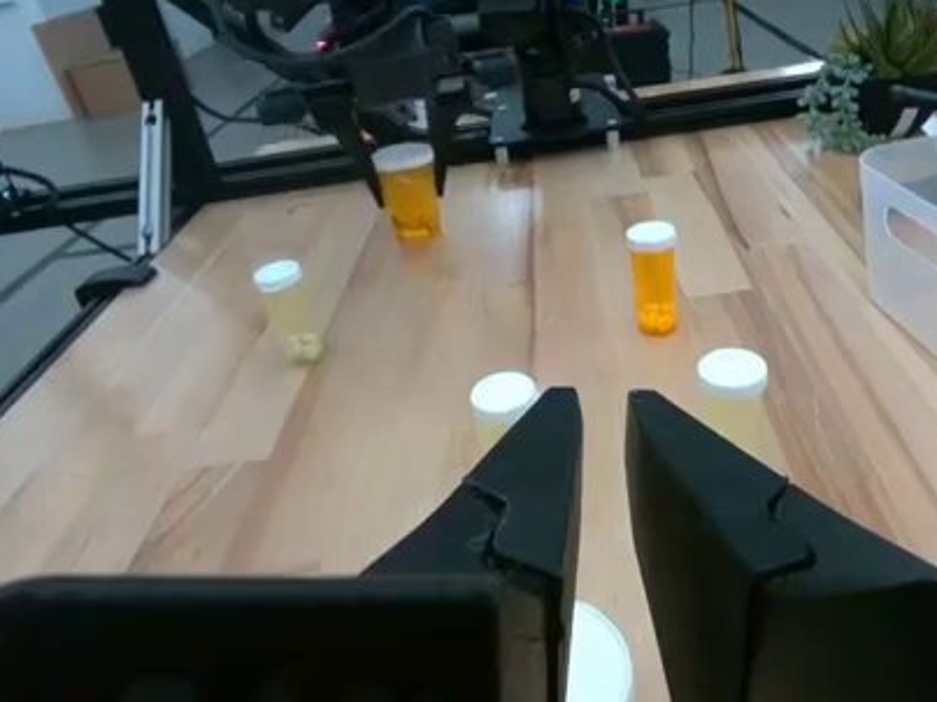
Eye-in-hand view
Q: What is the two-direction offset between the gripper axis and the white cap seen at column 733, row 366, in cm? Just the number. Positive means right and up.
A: 6.2, -7.6
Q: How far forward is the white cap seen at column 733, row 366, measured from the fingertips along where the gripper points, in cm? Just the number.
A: 16.7
